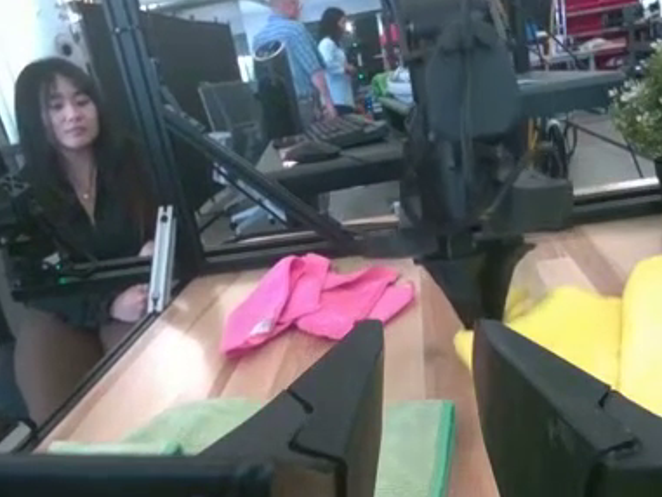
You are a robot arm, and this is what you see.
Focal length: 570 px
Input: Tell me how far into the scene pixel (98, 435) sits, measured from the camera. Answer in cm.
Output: 47.6 centimetres
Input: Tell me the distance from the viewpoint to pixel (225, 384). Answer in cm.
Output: 51.3 centimetres
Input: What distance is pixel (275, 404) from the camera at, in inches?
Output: 2.8 inches
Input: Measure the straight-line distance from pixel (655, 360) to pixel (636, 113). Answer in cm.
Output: 35.3 centimetres
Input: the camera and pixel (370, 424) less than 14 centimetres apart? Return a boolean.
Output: true
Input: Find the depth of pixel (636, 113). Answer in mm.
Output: 609 millimetres
